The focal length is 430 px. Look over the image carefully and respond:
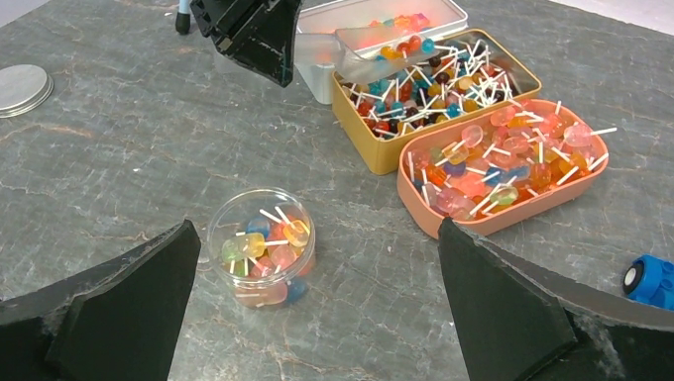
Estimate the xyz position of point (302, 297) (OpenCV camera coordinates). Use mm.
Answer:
(-29, 89, 356)

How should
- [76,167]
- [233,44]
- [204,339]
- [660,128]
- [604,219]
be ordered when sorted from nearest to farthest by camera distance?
1. [233,44]
2. [204,339]
3. [604,219]
4. [76,167]
5. [660,128]

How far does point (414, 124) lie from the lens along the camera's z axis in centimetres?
44.7

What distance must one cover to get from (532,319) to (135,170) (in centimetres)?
43.0

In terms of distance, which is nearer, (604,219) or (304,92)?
(604,219)

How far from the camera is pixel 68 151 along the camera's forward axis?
44.8cm

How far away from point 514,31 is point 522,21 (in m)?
0.027

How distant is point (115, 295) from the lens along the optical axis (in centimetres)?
8.9

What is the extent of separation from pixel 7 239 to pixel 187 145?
187 millimetres

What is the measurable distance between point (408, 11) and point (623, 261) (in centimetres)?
38.0

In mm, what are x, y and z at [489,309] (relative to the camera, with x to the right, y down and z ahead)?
(37, 29, 107)

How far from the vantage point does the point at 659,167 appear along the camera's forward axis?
17.23 inches

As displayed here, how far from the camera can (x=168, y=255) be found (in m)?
0.120

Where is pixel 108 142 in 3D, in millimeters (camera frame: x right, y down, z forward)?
(-251, -53, 457)

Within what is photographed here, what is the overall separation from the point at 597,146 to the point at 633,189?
0.220 ft

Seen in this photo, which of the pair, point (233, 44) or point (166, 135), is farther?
point (166, 135)

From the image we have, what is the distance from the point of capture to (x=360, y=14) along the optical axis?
0.536 m

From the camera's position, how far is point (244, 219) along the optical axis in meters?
0.375

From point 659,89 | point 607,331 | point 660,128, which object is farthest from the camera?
point 659,89

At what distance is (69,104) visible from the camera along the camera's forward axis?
19.36 inches

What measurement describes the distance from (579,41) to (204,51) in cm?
48.7

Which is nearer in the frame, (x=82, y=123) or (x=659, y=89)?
(x=82, y=123)

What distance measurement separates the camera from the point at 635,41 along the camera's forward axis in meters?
0.560
